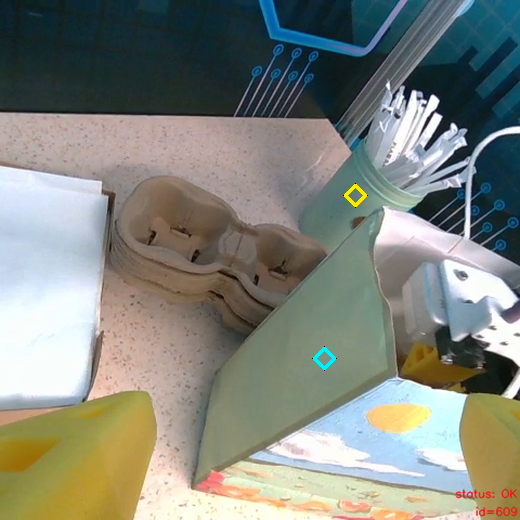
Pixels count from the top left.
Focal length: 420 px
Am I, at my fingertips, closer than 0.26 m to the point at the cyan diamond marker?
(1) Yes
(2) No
1
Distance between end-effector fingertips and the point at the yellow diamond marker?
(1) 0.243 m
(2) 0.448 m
2
